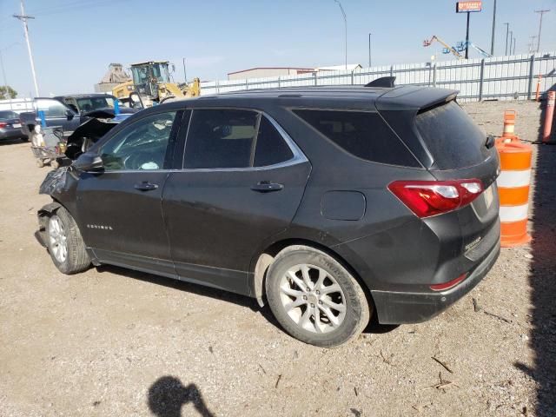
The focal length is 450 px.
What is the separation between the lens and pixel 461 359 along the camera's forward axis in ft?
9.59

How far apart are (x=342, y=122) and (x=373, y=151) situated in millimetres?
298

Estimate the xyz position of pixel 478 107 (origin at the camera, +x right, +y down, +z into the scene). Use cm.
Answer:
(918, -464, 2053)

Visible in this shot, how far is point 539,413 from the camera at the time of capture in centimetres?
241

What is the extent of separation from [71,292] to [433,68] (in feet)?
84.8

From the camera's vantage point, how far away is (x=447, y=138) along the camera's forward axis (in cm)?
287

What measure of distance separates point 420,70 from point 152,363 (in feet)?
88.2

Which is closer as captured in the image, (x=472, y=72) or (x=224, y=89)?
(x=472, y=72)

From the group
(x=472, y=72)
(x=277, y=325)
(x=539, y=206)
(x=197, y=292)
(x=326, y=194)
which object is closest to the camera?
(x=326, y=194)

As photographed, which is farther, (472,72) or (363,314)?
(472,72)

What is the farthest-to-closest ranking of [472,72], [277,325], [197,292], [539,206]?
[472,72]
[539,206]
[197,292]
[277,325]

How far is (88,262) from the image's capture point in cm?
468

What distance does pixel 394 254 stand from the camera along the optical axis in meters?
2.69

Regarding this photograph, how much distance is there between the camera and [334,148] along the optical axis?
2.90 m

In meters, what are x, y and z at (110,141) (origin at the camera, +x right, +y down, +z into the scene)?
(-1.53, -0.62, 4.11)

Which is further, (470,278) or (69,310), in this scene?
(69,310)

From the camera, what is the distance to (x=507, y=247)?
15.0ft

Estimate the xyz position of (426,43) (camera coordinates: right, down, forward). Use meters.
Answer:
(19.19, -21.32, 57.69)

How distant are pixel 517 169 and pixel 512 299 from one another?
55.7 inches

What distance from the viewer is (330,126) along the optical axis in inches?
116

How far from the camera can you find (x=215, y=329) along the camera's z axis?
3510 millimetres

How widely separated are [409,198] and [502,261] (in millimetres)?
2215

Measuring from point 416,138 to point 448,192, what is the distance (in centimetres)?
37
